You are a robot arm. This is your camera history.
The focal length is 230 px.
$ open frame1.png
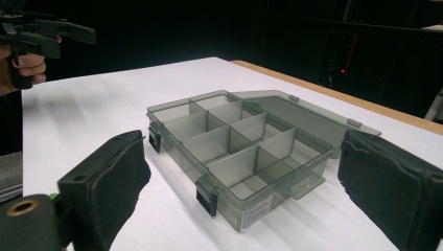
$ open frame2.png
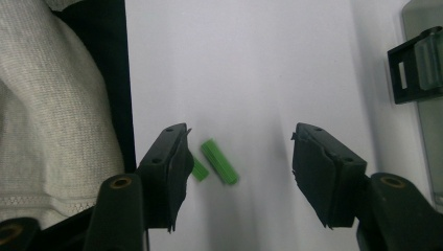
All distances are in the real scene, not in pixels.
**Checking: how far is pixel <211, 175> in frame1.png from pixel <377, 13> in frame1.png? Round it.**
~1.7 m.

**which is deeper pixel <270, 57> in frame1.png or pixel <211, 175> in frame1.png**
Pixel <270, 57> in frame1.png.

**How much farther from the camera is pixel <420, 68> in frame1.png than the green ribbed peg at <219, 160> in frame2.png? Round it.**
1.3 m.

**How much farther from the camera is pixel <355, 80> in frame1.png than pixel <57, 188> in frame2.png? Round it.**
1.5 m.

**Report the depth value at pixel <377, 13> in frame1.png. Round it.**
~1.4 m.

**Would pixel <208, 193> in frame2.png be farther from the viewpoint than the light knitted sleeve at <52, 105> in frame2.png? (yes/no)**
No.

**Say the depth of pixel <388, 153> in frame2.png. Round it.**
~0.1 m.

